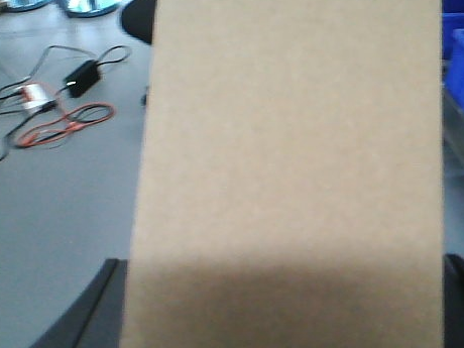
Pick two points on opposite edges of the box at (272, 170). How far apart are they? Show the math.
Actual size: about 4.9 cm
Edges: (141, 170), (441, 170)
Size in the image = 441 - 141 = 300 px
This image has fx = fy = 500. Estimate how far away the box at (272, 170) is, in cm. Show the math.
Distance from the camera = focal length * actual size / size in the image = 500 * 4.9 / 300 = 8.2 cm
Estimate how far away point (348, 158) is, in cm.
7.4
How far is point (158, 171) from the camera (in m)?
0.080
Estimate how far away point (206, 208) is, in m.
0.079
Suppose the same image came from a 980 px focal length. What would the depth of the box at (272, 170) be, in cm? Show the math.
Distance from the camera = focal length * actual size / size in the image = 980 * 4.9 / 300 = 16.0 cm
